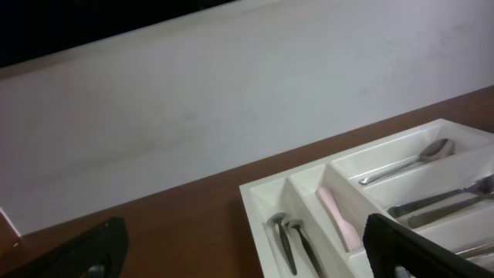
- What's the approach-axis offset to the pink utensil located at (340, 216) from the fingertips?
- 0.236 metres.
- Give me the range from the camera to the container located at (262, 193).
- 0.469 metres.
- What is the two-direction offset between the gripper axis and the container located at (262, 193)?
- Right by 0.028 metres and down by 0.224 metres.
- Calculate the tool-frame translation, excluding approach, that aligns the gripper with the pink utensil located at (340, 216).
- Right by 0.148 metres and down by 0.215 metres.
